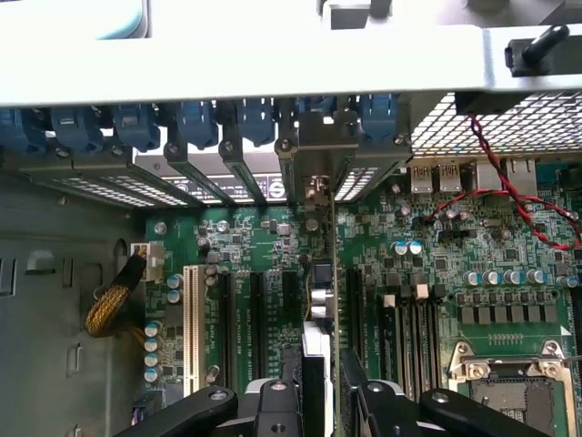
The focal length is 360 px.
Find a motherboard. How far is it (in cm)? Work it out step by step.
Position in the image: (457, 302)
Opposite edges: (147, 285), (575, 319)
Size in the image = √((575 − 147)² + (319 − 285)²) = 429 px
True size ≈ 27.7 cm
Distance = focal length × true size ÷ size in the image = 360 × 27.7 ÷ 429 = 23.2 cm
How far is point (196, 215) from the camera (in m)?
0.238
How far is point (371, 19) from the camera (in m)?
0.263
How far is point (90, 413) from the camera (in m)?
0.183
